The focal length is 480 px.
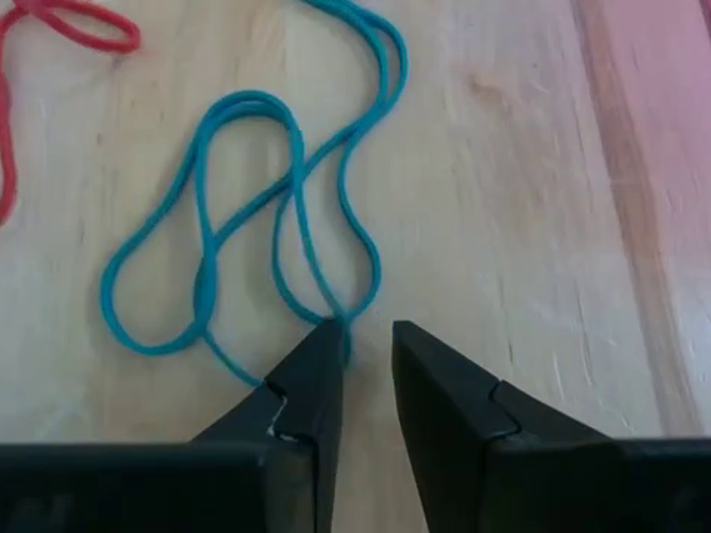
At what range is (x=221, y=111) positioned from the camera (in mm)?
123

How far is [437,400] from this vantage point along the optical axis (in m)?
0.08

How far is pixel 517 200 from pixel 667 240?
0.04m

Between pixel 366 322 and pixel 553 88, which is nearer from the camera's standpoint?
pixel 366 322

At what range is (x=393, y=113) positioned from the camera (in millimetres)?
131

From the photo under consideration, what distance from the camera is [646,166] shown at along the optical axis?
0.14 m

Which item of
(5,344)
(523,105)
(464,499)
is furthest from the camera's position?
(523,105)

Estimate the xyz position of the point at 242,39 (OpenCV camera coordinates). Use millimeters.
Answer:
(-31, -63, 130)

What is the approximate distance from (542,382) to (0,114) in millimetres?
148

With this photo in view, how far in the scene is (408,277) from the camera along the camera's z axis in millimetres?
120

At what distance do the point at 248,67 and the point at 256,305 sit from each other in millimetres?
65

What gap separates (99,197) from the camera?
0.375ft

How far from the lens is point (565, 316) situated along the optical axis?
4.84 inches

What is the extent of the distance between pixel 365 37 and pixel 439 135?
3.5 centimetres

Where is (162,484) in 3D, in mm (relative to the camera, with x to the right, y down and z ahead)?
(-14, 16, 34)

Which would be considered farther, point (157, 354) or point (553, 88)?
point (553, 88)

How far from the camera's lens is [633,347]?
0.12 metres
